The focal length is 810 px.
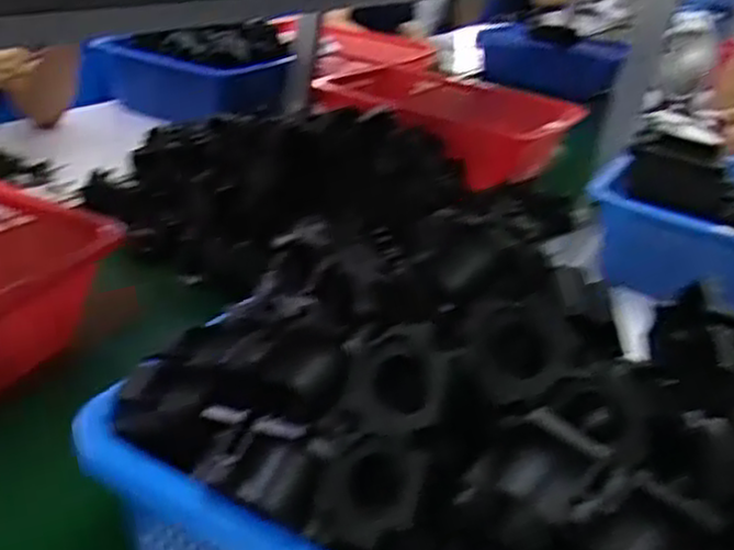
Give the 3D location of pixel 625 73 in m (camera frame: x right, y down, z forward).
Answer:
(0.358, -0.286, 1.214)

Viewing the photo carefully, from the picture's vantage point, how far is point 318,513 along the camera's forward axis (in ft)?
1.255

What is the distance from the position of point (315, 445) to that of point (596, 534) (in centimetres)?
12.7

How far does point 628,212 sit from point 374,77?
74.4 cm

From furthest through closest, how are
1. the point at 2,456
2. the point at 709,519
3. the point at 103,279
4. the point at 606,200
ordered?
the point at 606,200
the point at 103,279
the point at 2,456
the point at 709,519

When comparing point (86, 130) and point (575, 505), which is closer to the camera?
point (575, 505)

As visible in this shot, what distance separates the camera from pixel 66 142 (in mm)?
1280

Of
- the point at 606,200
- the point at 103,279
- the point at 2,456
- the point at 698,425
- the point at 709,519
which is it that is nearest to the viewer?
the point at 709,519

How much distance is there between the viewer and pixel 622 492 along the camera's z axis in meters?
0.331

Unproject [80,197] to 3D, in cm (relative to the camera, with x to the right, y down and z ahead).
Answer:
(-36.3, -9.9, 98.9)

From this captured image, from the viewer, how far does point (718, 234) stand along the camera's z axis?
93.2cm

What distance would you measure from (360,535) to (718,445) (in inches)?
6.05

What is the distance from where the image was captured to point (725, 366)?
1.311ft

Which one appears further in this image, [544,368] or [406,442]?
[544,368]

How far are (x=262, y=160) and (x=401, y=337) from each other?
61.9cm

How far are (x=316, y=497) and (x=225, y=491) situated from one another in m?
0.047

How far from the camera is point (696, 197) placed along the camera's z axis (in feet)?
3.293

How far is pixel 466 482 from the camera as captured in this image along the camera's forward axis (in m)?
0.363

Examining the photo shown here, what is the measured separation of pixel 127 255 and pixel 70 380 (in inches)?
11.13

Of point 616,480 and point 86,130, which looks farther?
point 86,130

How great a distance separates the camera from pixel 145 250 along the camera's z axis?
0.877m

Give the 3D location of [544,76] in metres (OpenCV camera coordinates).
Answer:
(0.400, -0.461, 1.961)

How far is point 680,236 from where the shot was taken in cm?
95.4
